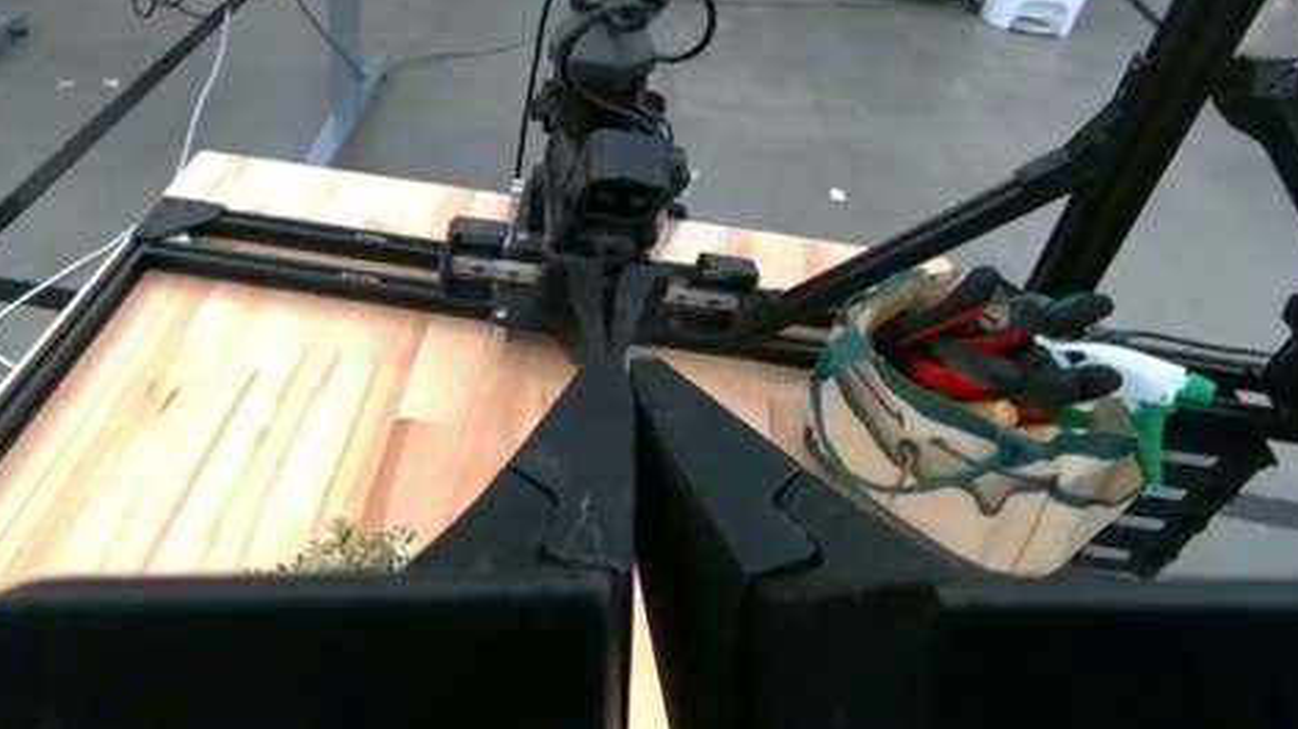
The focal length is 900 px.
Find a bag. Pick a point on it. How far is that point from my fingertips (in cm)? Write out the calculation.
Where the fingertips would meet: pixel (631, 407), depth ≈ 11.0 cm
Bag: pixel (1012, 495), depth ≈ 52.8 cm
Forward = object depth - fingertip depth = 52.8 - 11.0 = 41.8 cm
Right of the fingertips ≈ 26.5 cm
Down from the fingertips ≈ 12.6 cm
Total distance = √(forward² + right² + down²) = √(41.8² + 26.5² + 12.6²) = 51.1 cm
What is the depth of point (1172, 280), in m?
2.39
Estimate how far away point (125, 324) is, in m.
0.71
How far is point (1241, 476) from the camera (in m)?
0.73
